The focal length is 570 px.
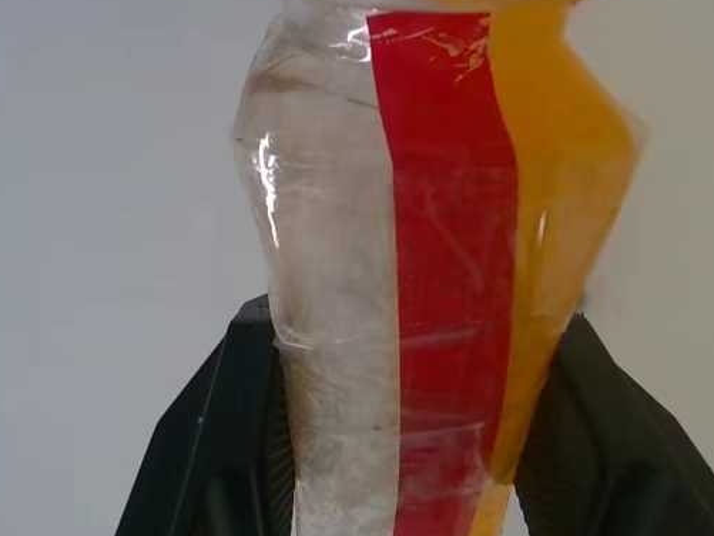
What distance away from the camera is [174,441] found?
6.2 cm

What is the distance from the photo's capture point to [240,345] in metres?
0.072

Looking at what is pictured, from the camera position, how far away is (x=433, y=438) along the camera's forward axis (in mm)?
70

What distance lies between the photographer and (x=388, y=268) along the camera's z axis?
2.49 inches

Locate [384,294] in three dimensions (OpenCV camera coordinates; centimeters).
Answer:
(0.3, 0.3, 6.4)

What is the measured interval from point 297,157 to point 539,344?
37 millimetres

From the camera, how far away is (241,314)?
7.8cm

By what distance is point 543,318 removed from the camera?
0.069 metres

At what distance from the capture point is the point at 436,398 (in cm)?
6.7

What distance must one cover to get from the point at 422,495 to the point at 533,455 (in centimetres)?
1.5

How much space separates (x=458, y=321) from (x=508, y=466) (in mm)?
25

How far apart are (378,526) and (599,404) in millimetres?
37

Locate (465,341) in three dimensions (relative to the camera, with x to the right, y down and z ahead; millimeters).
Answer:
(12, 8, 65)

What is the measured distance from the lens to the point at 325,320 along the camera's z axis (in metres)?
0.068

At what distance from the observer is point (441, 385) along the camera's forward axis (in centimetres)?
6.7

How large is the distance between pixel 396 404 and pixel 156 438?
2.8cm

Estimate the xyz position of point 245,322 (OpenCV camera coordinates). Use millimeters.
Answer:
(-15, 8, 76)
